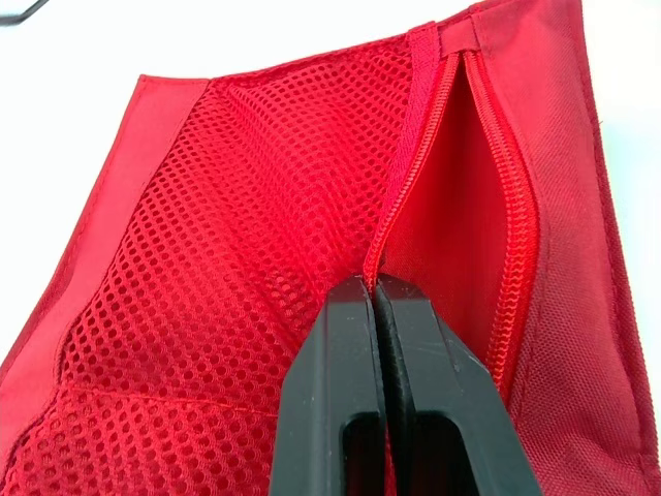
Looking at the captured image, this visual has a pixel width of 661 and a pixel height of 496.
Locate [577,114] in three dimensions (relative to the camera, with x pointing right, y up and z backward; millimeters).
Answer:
(65, 37, -106)

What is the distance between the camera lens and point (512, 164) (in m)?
0.094

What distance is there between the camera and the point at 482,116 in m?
0.105

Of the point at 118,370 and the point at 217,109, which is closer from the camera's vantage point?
the point at 118,370

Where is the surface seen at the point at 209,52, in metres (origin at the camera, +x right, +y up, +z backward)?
(-0.070, 0.113, -0.223)

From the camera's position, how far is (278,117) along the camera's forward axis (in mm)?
144

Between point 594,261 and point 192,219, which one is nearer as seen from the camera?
point 594,261

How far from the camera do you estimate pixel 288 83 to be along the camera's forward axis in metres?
0.154

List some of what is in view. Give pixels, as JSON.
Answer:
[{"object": "mesh pocket", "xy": [239, 217]}]

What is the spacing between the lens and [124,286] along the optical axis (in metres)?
0.122

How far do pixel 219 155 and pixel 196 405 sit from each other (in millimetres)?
90

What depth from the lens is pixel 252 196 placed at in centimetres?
13.4

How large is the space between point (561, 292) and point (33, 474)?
0.130 metres

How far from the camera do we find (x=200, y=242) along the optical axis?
0.408 ft

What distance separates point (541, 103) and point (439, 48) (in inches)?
1.50

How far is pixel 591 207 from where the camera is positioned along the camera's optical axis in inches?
3.74

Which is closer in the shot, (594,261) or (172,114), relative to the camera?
(594,261)

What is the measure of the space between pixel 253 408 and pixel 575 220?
0.288 feet
